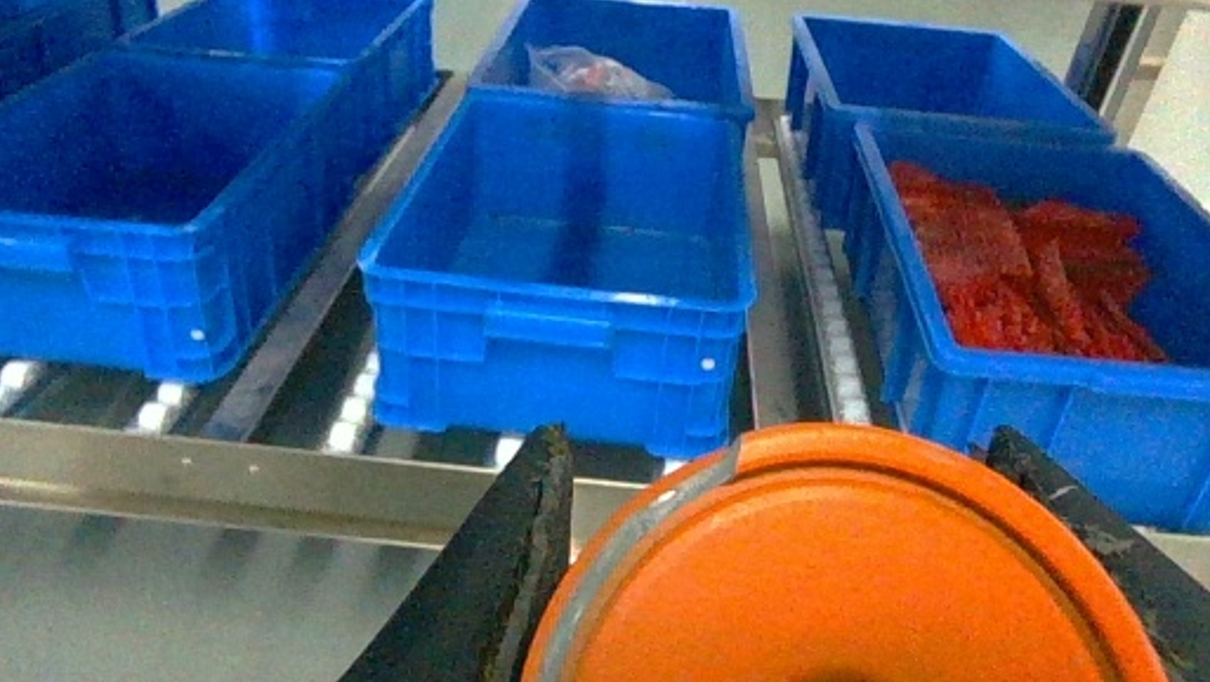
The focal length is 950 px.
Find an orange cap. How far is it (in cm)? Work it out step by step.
Location: (850, 640)
Endpoints: (546, 607), (1133, 607)
Size in pixels = 1133 - 546 = 587 px
Actual size: about 4.2 cm
Depth = focal length * actual size / size in pixels = 950 * 4.2 / 587 = 6.8 cm
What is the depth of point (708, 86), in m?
1.522
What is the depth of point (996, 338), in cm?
89.2
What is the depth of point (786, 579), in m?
0.067
